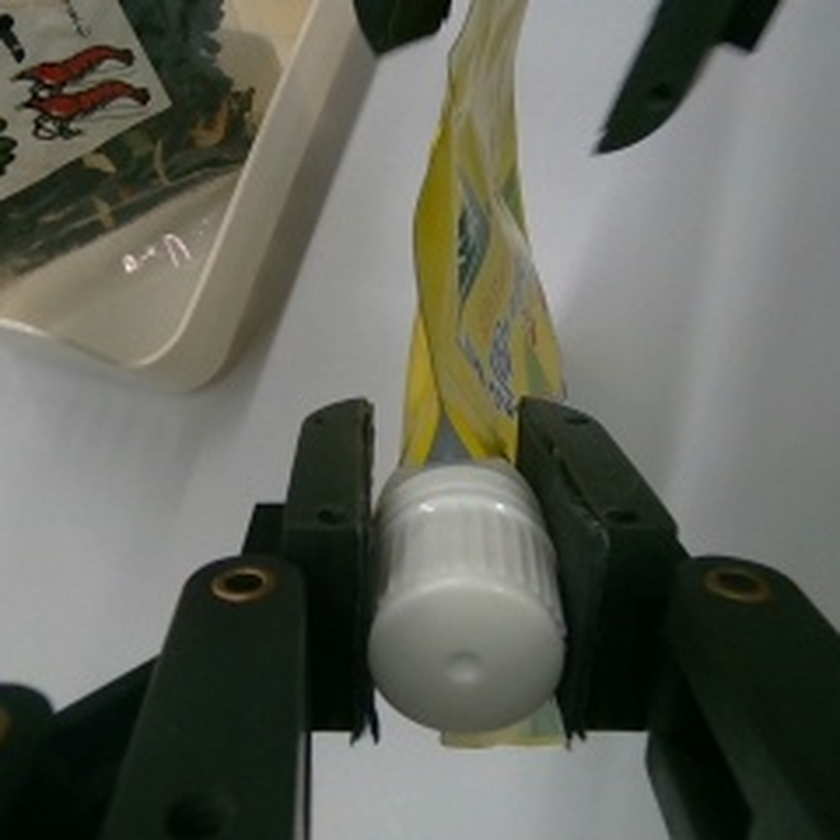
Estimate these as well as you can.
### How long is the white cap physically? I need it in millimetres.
31 mm.

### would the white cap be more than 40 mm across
No.

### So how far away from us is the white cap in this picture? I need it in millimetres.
80 mm.

